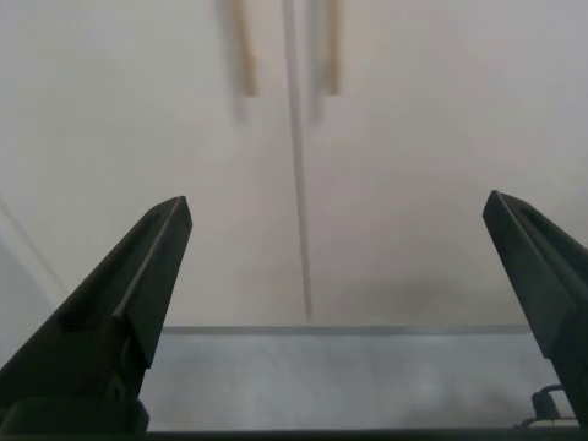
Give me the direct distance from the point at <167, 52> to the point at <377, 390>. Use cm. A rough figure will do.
About 68 cm.
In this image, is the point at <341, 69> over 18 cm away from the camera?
yes
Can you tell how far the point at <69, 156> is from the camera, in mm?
475 mm, roughly.
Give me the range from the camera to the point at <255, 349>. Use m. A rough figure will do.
I'd say 0.84 m.
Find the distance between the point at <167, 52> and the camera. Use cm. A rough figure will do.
38 cm.
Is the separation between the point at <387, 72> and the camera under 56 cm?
yes
